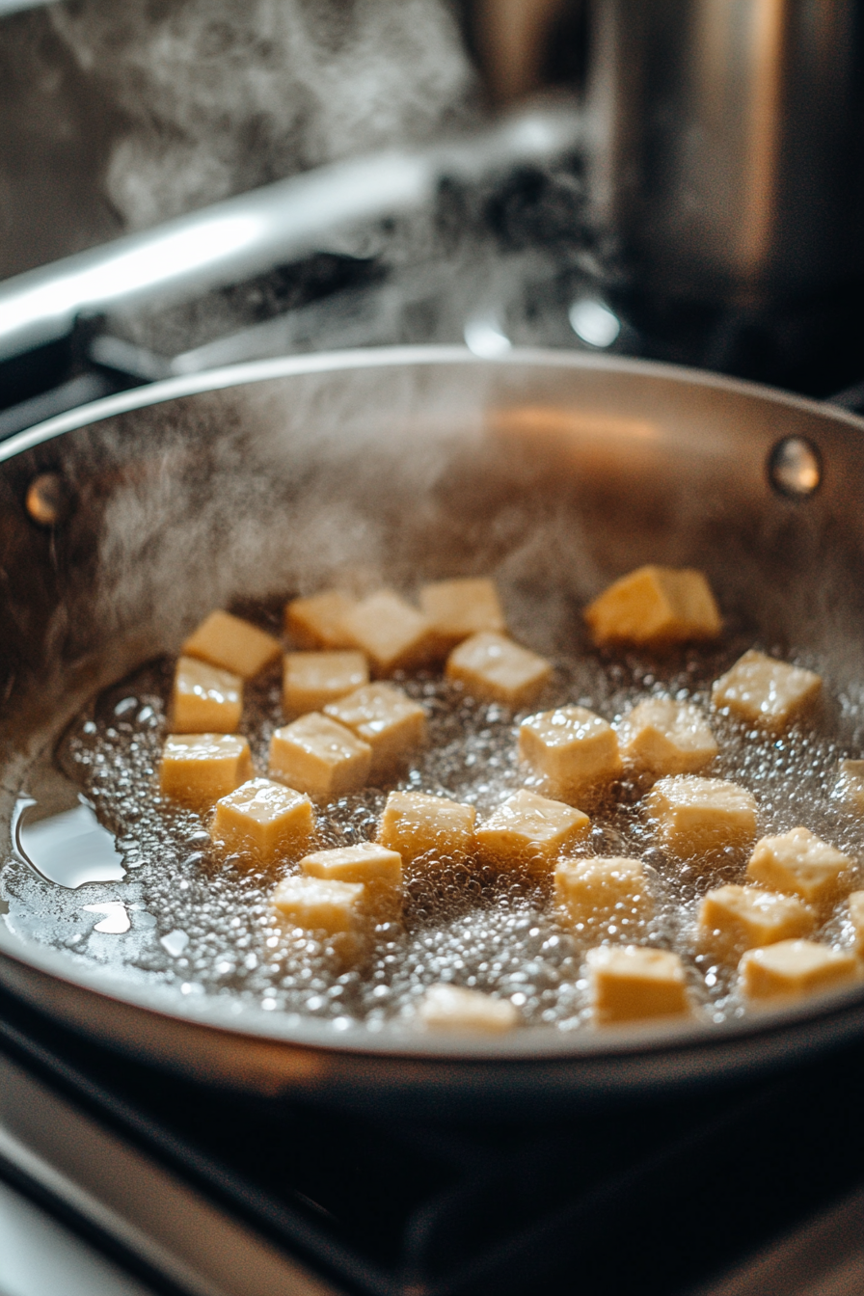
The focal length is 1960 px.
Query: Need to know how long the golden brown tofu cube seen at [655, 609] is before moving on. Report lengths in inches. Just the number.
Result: 1.1
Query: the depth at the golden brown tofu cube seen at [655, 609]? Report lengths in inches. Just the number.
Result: 17.0
